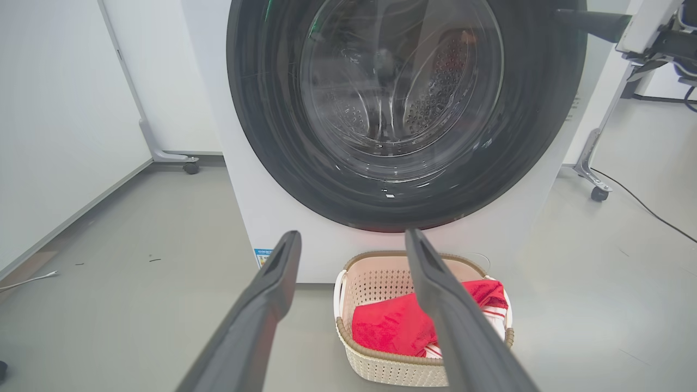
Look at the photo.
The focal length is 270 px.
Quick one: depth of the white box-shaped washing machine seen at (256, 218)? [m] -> 0.525 metres
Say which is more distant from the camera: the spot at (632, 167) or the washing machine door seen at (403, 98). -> the spot at (632, 167)
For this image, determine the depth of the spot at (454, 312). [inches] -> 2.7 inches
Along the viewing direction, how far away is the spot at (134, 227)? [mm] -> 777 millimetres
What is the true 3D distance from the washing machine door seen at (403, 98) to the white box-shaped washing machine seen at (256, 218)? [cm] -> 34.7 centimetres
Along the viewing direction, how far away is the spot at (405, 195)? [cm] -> 44.6 centimetres
